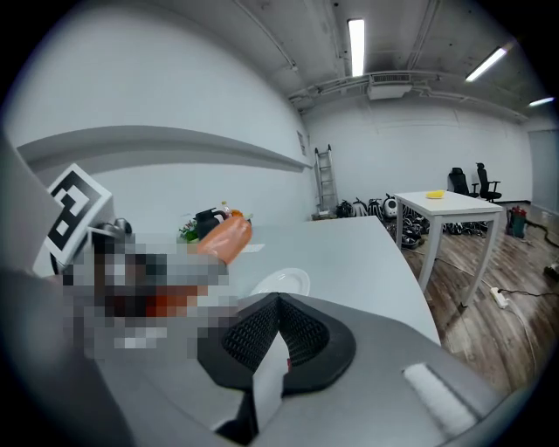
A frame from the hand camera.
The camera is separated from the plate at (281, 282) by 29.5 centimeters.
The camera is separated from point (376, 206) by 223.0 centimeters.
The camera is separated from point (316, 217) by 248.1 centimeters.
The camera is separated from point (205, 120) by 67.0 centimeters.
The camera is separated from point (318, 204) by 313.6 centimeters.
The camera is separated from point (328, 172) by 290.5 centimeters.
